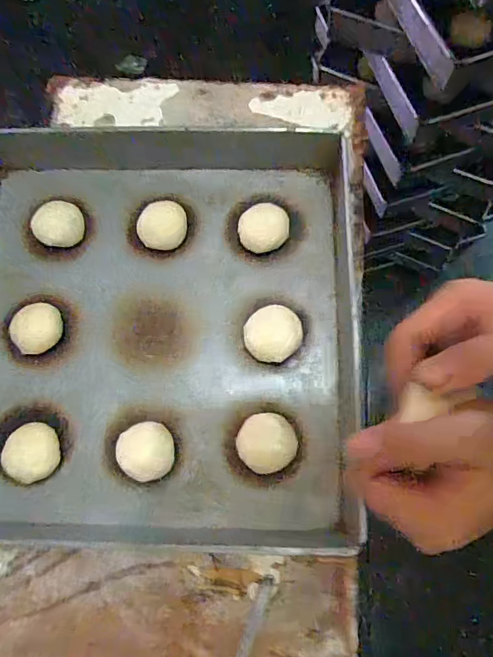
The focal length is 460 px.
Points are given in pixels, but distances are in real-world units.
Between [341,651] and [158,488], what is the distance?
0.220 meters

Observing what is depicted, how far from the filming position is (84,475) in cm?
45.4

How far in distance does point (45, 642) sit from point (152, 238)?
407mm

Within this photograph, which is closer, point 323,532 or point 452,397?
point 452,397

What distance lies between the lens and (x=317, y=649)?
41.2 cm

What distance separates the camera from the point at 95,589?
434 mm

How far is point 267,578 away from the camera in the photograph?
1.407ft

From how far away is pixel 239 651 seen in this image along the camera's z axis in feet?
1.346

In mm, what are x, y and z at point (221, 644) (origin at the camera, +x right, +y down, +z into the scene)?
(-22, 285, 414)

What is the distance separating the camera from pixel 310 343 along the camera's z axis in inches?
18.89

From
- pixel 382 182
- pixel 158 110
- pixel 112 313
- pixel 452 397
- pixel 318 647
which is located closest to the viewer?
pixel 452 397

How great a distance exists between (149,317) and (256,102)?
0.974ft

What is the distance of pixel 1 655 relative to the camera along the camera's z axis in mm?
423

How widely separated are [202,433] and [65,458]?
5.51 inches

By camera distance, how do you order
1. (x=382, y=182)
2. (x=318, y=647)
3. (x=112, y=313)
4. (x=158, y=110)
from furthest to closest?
(x=382, y=182)
(x=158, y=110)
(x=112, y=313)
(x=318, y=647)

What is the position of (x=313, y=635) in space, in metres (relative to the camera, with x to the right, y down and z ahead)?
(0.061, 0.278, 0.416)

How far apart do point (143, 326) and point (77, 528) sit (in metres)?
0.207

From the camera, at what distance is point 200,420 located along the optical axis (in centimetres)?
46.1

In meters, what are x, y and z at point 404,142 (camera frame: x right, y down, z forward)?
(0.277, -0.325, 0.803)

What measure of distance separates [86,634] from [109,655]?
0.028 meters

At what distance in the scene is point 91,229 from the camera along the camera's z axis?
20.61 inches

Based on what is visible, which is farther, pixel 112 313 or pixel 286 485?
pixel 112 313

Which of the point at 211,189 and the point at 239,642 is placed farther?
the point at 211,189
